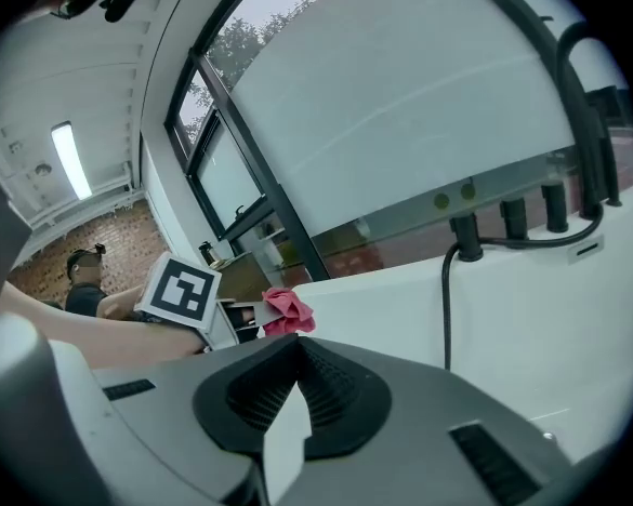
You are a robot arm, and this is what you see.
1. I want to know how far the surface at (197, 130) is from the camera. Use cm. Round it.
110
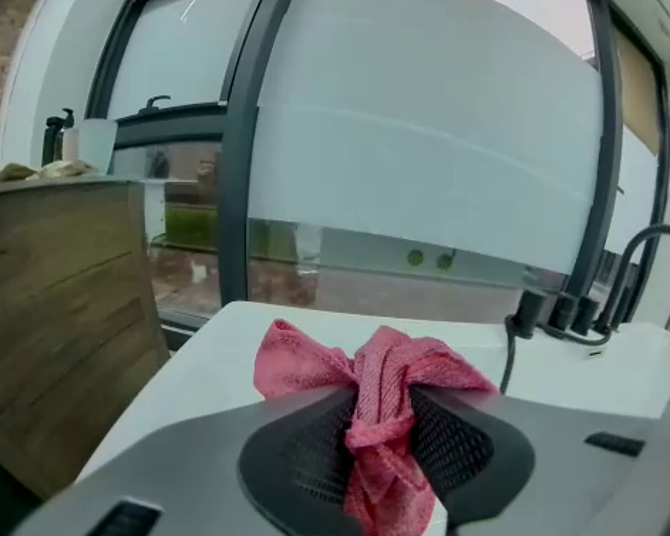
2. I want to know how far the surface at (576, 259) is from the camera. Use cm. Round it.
68
